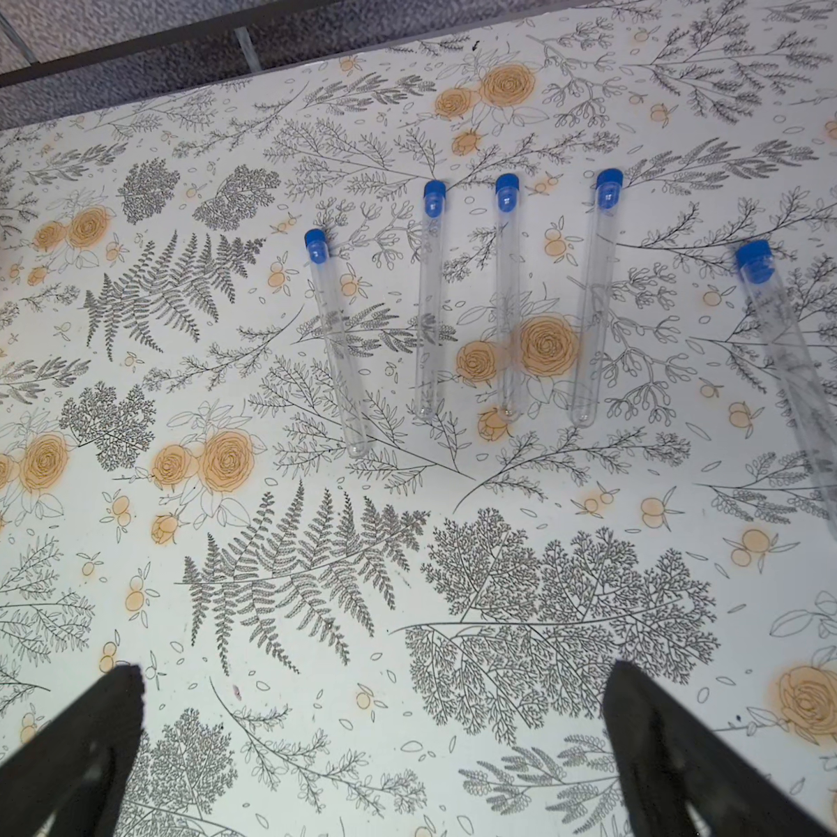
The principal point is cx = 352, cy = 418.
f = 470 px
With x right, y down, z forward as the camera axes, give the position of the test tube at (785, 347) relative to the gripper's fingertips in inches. 9.1, -3.5, 6.4
